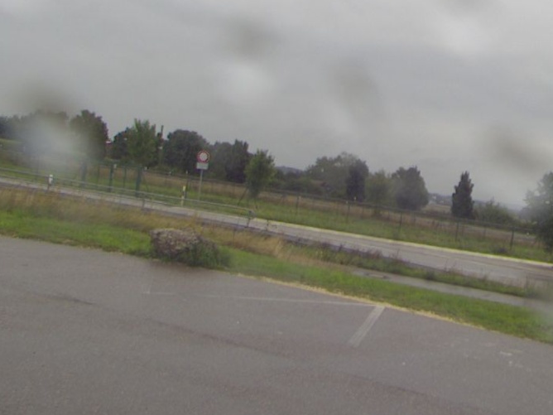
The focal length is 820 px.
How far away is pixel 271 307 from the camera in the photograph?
9.94 meters

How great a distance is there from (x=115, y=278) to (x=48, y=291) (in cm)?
142

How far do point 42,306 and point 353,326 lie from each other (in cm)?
326

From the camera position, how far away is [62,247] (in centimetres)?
1319

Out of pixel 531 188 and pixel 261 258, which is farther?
pixel 531 188

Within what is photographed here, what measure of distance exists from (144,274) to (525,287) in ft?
52.2

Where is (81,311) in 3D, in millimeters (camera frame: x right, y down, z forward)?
(-1873, 987, 8317)

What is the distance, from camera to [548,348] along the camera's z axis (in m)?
9.10

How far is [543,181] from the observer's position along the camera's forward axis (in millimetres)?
44128

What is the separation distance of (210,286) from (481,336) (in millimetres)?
3669

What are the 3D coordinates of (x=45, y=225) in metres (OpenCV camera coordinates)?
(-4.10, 0.32, 15.36)

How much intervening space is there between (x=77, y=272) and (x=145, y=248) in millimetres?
2651

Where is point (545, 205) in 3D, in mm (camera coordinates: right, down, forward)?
(14820, -74, 43541)

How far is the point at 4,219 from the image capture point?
15.6 m

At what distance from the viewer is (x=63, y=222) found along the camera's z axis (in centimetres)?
1617

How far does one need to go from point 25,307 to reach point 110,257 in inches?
183

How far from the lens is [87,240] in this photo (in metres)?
14.2

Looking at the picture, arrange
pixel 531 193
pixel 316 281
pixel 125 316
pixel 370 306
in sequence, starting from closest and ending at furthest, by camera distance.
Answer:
pixel 125 316 → pixel 370 306 → pixel 316 281 → pixel 531 193

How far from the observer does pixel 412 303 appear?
11.4 meters

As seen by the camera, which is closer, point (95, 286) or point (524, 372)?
point (524, 372)

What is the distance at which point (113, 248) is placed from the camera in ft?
45.3

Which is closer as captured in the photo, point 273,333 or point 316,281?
point 273,333

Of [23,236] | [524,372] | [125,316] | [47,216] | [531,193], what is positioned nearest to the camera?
[524,372]
